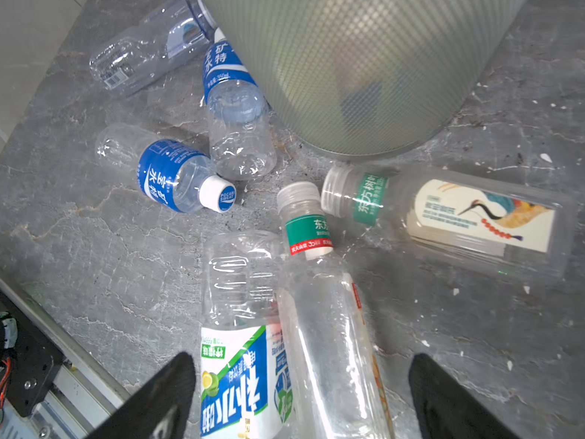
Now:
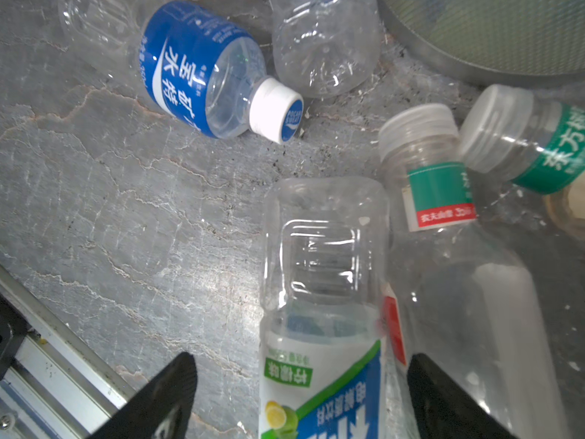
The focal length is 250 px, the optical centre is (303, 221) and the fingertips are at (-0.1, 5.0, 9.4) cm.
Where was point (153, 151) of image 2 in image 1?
[150, 224]
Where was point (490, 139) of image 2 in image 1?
[331, 196]
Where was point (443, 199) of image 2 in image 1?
[304, 237]
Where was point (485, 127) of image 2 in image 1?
[326, 190]
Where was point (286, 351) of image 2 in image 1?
[211, 338]
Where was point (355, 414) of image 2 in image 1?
[249, 372]
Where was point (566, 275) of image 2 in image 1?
[413, 279]
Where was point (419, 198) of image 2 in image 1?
[291, 238]
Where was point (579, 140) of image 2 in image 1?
[370, 195]
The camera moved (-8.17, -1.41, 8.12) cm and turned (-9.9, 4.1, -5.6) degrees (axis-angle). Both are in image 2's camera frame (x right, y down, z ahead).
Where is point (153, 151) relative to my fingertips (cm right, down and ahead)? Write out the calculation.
Match in image 1: (150, 224)
Lens distortion: small
Without the rotation = (150, 224) rotated by (9.9, -4.1, 5.6) degrees = (124, 163)
Disparity in x = 124 − 153 = -29 px
Pixels from centre = 124 − 303 = -179 px
Depth = (focal length × move right − pixels from centre × move ahead) ÷ disparity = (250 × (-8.17) − (-179) × 8.12) ÷ (-29) = (-2042.5 − (-1453.48)) ÷ (-29) = -589.02 ÷ (-29) = 20.3 cm
Right of the camera ≈ -12.2 cm
Down from the camera ≈ -5.4 cm
Offset = (right, down, depth) − fingertips = (-12.2, -5.4, 20.3) − (-0.1, 5.0, 9.4) = (-12.1, -10.4, 10.9) cm
Between the fingers? no
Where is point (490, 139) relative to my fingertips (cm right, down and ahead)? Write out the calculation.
Match in image 1: (331, 196)
Lens distortion: small
Without the rotation = (331, 196) rotated by (9.9, -4.1, 5.6) degrees = (318, 154)
Disparity in x = 318 − 490 = -172 px
Pixels from centre = 318 − 303 = 15 px
Depth = (focal length × move right − pixels from centre × move ahead) ÷ disparity = (250 × (-8.17) − 15 × 8.12) ÷ (-172) = (-2042.5 − 121.8) ÷ (-172) = -2164.3 ÷ (-172) = 12.6 cm
Right of the camera ≈ 9.5 cm
Down from the camera ≈ -3.9 cm
Offset = (right, down, depth) − fingertips = (9.5, -3.9, 12.6) − (-0.1, 5.0, 9.4) = (9.6, -8.9, 3.2) cm
Between the fingers? no
